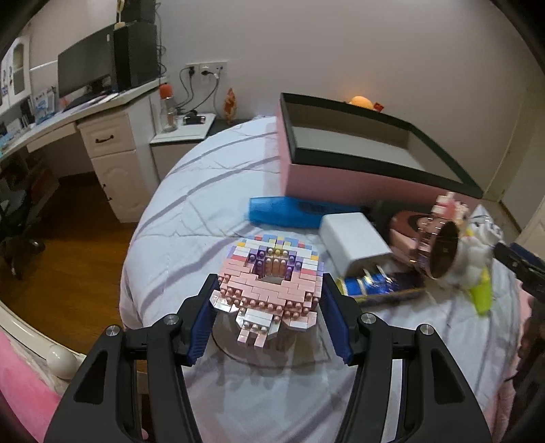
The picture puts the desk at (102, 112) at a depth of 58 centimeters.
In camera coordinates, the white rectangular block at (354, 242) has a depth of 14 centimeters.
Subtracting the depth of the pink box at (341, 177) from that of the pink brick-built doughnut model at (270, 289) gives -7 centimeters.
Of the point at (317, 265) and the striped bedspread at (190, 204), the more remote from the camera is the striped bedspread at (190, 204).
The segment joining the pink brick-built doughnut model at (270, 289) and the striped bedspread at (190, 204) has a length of 12 centimeters.
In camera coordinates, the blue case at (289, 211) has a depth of 17 centimeters.
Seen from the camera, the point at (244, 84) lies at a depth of 105 centimeters.
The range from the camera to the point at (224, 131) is 31 centimeters.
